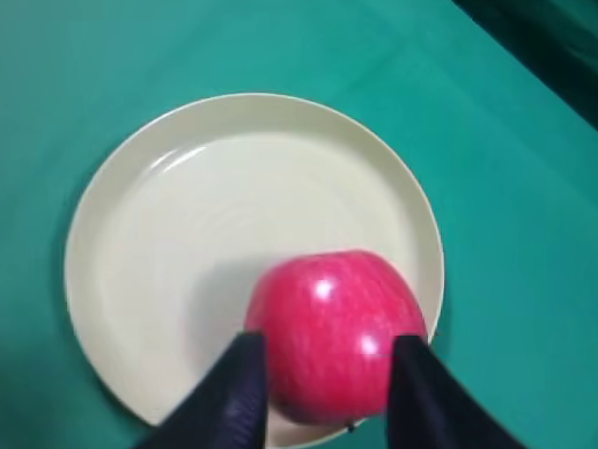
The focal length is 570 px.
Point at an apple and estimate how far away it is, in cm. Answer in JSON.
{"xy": [329, 311], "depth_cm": 19.9}
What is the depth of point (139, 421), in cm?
26.7
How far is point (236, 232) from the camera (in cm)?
30.1
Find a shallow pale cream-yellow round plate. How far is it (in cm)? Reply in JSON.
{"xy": [234, 184], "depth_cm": 30.9}
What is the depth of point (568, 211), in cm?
33.3
